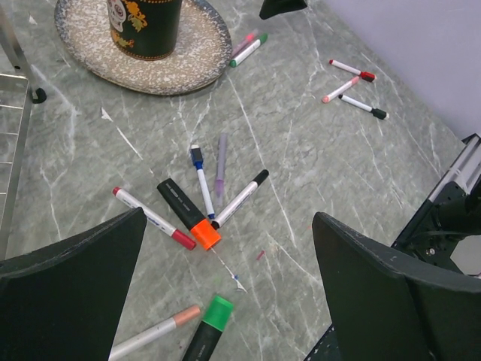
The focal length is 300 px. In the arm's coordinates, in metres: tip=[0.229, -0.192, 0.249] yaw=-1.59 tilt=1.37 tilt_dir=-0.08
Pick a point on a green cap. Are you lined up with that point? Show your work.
Green cap: at (219, 311)
Where the gripper would land if lowered straight down: (175, 284)
Gap right in the image ≈ 0.052 m
Gap up in the image ≈ -0.028 m
Image right, in the arm's axes = (cos(yaw), sin(yaw)) = (cos(-1.59), sin(-1.59)) = (-0.019, -1.000)
Image up, in the arm's axes = (-sin(yaw), cos(yaw)) = (1.000, -0.019)
Move = gap right × image right + gap up × image up = 0.052 × (-0.019, -1.000) + (-0.028) × (1.000, -0.019) = (-0.029, -0.051) m
Goal = tip + move = (0.229, -0.192) + (-0.029, -0.051) = (0.200, -0.243) m
Length of the move = √((-0.029)² + (-0.051)²) = 0.059 m
Lined up (within 0.02 m)? 0.059 ≥ 0.02, so no
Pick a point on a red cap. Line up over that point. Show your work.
Red cap: at (183, 238)
Where the gripper would land if lowered straight down: (175, 284)
Gap right in the image ≈ 0.002 m
Gap up in the image ≈ 0.054 m
Image right, in the arm's axes = (cos(yaw), sin(yaw)) = (cos(-1.59), sin(-1.59)) = (-0.019, -1.000)
Image up, in the arm's axes = (-sin(yaw), cos(yaw)) = (1.000, -0.019)
Move = gap right × image right + gap up × image up = 0.002 × (-0.019, -1.000) + 0.054 × (1.000, -0.019) = (0.054, -0.003) m
Goal = tip + move = (0.229, -0.192) + (0.054, -0.003) = (0.283, -0.195) m
Length of the move = √(0.054² + (-0.003)²) = 0.054 m
Already lined up (within 0.02 m)? 0.054 ≥ 0.02, so no
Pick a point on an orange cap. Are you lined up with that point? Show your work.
Orange cap: at (204, 232)
Where the gripper would land if lowered straight down: (175, 284)
Gap right in the image ≈ 0.027 m
Gap up in the image ≈ 0.063 m
Image right, in the arm's axes = (cos(yaw), sin(yaw)) = (cos(-1.59), sin(-1.59)) = (-0.019, -1.000)
Image up, in the arm's axes = (-sin(yaw), cos(yaw)) = (1.000, -0.019)
Move = gap right × image right + gap up × image up = 0.027 × (-0.019, -1.000) + 0.063 × (1.000, -0.019) = (0.062, -0.028) m
Goal = tip + move = (0.229, -0.192) + (0.062, -0.028) = (0.291, -0.220) m
Length of the move = √(0.062² + (-0.028)²) = 0.068 m
Lined up (within 0.02 m)? 0.068 ≥ 0.02, so no
